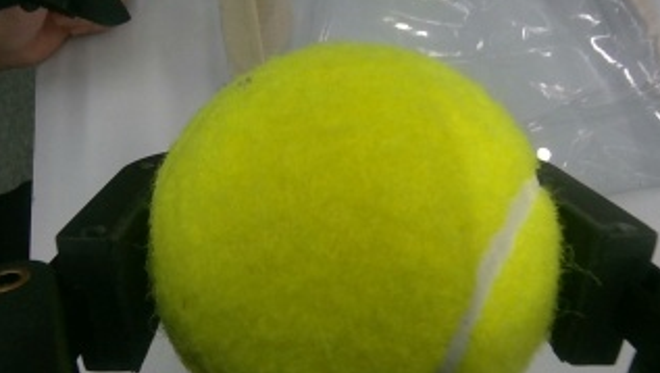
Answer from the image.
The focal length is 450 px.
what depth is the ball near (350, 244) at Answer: 6.4 cm, roughly.
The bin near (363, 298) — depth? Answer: I can't see the bin here.
